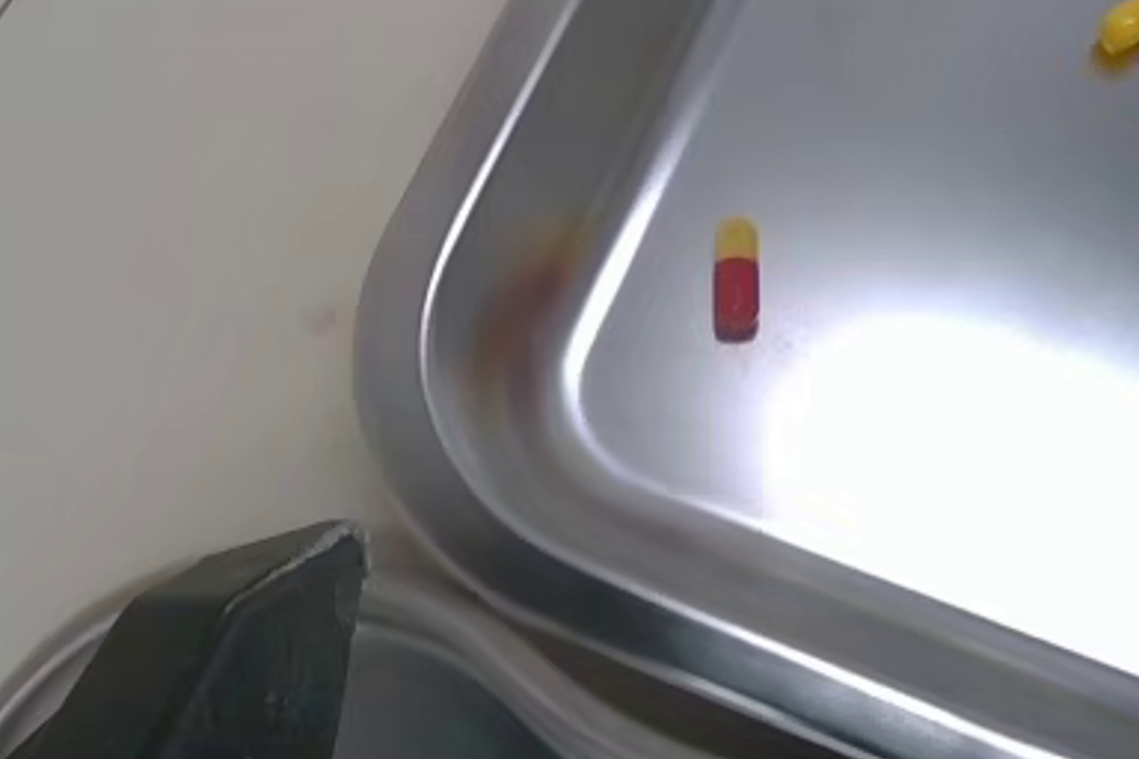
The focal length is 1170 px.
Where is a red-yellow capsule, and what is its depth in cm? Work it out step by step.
Position in the image: (737, 241)
Opposite edges: (735, 220), (735, 342)
Size in the image = 342 - 220 = 122 px
Real size ≈ 2.2 cm
Depth = focal length · real size / size in the image = 1170 · 2.2 / 122 = 21.1 cm
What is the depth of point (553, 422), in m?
0.195
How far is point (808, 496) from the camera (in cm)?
18.8
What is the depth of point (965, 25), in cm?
21.5
